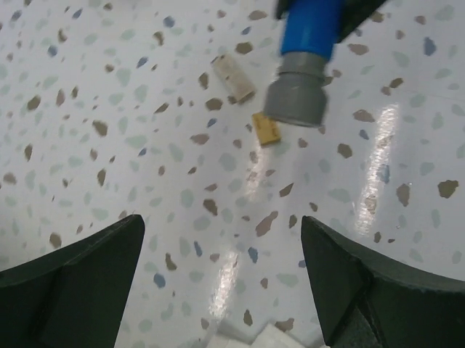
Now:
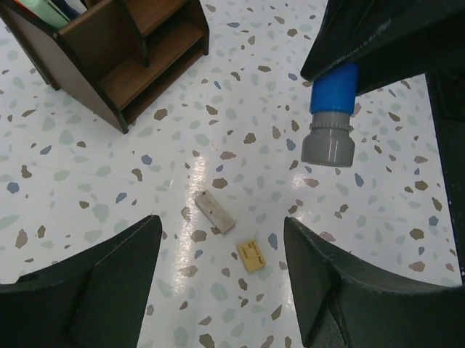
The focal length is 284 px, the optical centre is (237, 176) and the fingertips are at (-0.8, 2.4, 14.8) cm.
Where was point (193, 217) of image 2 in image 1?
[210, 84]
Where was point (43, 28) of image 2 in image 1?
out of view
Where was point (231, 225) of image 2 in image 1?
[247, 93]
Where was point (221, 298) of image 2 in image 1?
[229, 168]
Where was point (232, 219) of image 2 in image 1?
[250, 86]
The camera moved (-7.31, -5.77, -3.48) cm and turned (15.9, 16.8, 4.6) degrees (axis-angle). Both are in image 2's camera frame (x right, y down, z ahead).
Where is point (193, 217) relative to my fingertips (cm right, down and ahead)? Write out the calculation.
Same point in image 1: (210, 84)
Lens distortion: small
Corrected for the turn = (210, 84) rotated by (-15.9, -16.8, -4.6) degrees = (120, 169)
Shift in x = 120 - 193 = -73 px
Pixels from centre = 120 - 237 = -117 px
Depth = (focal length * move right - pixels from centre * move ahead) / shift = (284 * (-7.31) - (-117) * (-3.48)) / (-73) = (-2076.04 - 407.16) / (-73) = -2483.2 / (-73) = 34.0 cm
Right of the camera = (x - centre x) * depth / focal length = (193 - 237) * 34.0 / 284 = -5.3 cm
Down from the camera = (y - centre y) * depth / focal length = (217 - 176) * 34.0 / 284 = 4.9 cm
Offset = (right, down, depth) - fingertips = (-5.3, 4.9, 34.0) - (-0.8, 2.4, 14.8) = (-4.5, 2.5, 19.2) cm
Would closing now pinch that exact spot? no
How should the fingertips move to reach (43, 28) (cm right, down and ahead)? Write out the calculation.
Same point in image 1: out of view, so can't triangulate
Estimated depth: about 26.1 cm
Right of the camera: about -18.1 cm
Down from the camera: about -13.8 cm
Offset = (right, down, depth) - fingertips = (-18.1, -13.8, 26.1) - (-0.8, 2.4, 14.8) = (-17.3, -16.2, 11.3) cm
Would closing now pinch that exact spot? no
